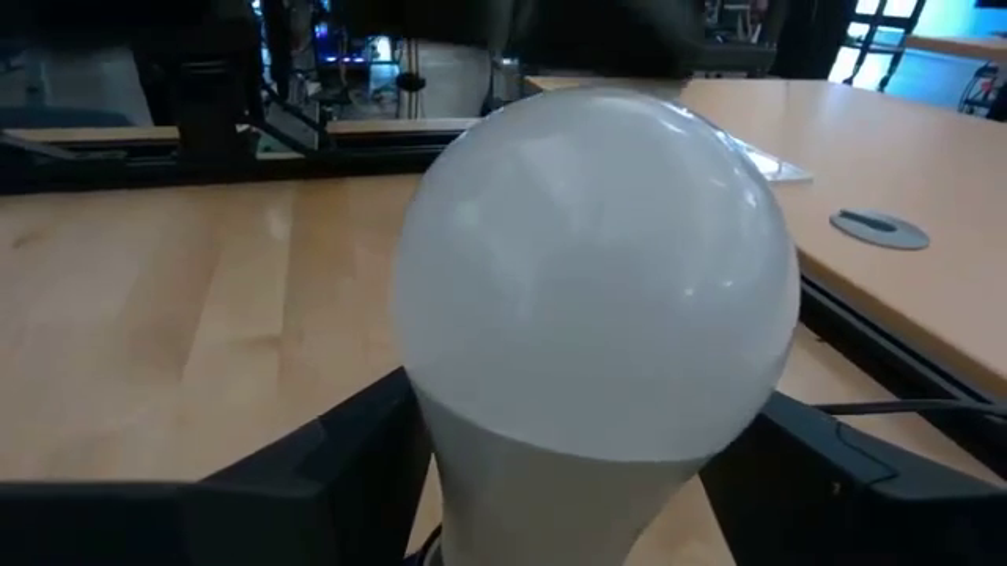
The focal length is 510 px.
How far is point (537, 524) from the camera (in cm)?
7.6
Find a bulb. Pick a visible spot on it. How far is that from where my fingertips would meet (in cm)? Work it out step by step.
Where the fingertips would meet: pixel (558, 371), depth: about 10.9 cm
Bulb: pixel (595, 293), depth: about 5.7 cm
Ahead = object depth - fingertip depth = 5.7 - 10.9 = -5.2 cm
Right of the fingertips: about -0.1 cm
Down from the fingertips: about -1.7 cm
Distance = sqrt(ahead^2 + right^2 + down^2) = sqrt((-5.2)^2 + (-0.1)^2 + (-1.7)^2) = 5.5 cm
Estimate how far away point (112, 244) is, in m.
0.339
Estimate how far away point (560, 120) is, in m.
0.065
